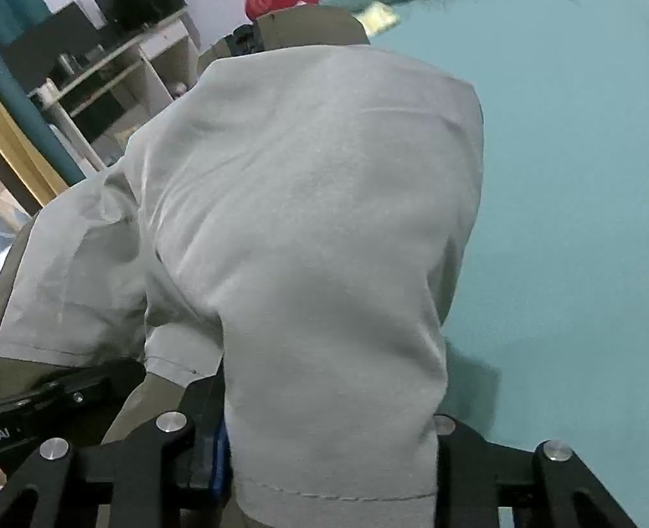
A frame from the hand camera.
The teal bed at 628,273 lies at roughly 24 centimetres from the camera.
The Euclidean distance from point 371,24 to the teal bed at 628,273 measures 81 centimetres.
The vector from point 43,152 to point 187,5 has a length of 109 centimetres.
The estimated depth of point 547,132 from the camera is 37 centimetres.
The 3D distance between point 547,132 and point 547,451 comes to 41 centimetres.
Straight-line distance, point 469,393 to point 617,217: 20 centimetres.
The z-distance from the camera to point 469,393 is 24 centimetres.
